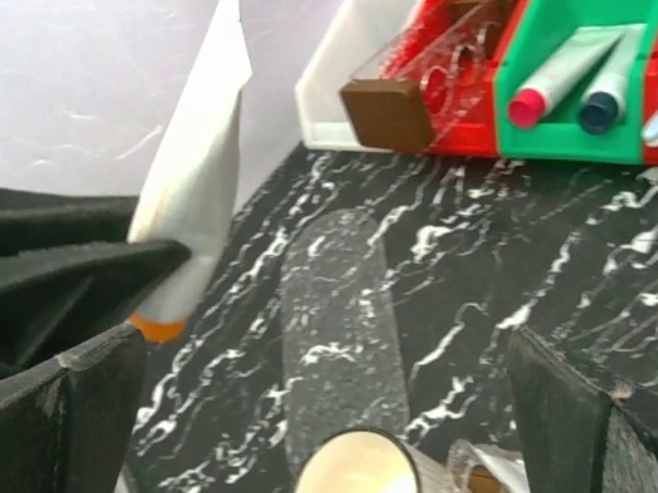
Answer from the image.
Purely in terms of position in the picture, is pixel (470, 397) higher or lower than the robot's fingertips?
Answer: lower
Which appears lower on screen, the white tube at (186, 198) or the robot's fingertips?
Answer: the robot's fingertips
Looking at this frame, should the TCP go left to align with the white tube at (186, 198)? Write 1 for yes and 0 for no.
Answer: 1
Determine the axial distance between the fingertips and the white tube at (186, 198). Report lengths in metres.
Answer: 0.088 metres
